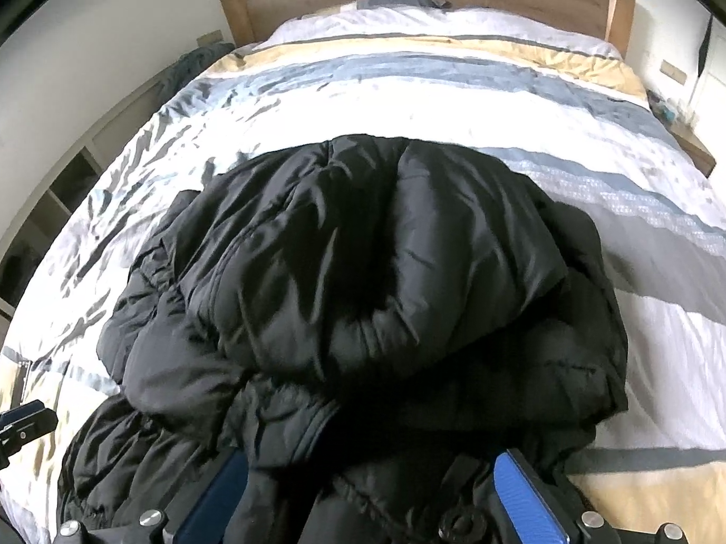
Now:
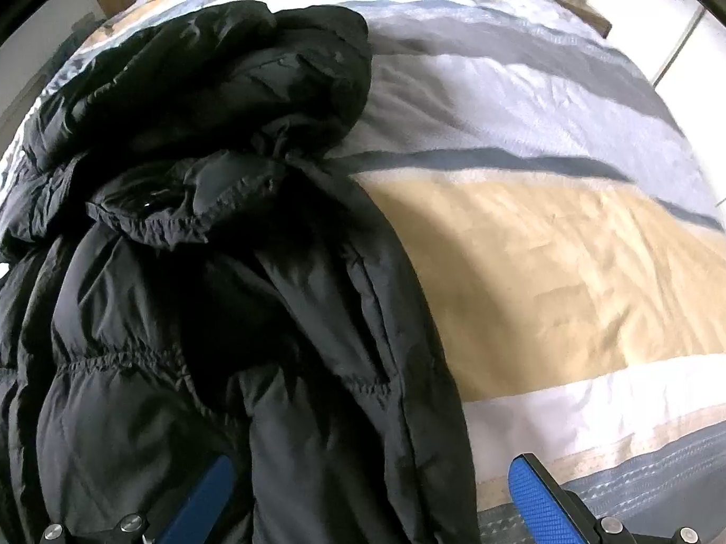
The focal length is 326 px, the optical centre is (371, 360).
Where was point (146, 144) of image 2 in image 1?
[426, 422]
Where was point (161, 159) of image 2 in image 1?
[439, 444]
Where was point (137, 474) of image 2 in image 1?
out of view
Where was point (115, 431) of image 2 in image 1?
out of view
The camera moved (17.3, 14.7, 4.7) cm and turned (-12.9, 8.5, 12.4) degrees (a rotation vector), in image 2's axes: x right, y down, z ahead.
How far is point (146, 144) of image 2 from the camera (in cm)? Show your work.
In image 1: (426, 422)
Lens distortion: too large to triangulate
Depth by eye ≈ 15.6 cm
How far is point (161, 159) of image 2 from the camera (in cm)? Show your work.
In image 1: (439, 444)
Lens distortion: too large to triangulate
Depth by eye ≈ 16.8 cm
